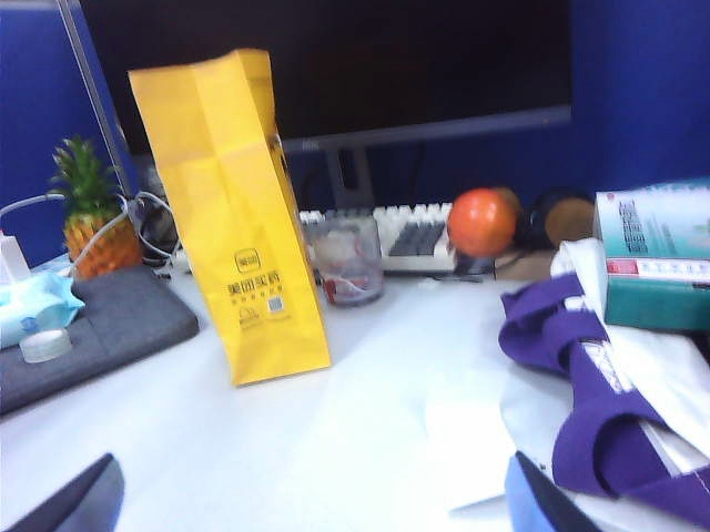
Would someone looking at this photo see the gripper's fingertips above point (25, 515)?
Yes.
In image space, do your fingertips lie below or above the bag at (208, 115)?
Below.
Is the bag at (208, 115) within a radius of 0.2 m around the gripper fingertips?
No.
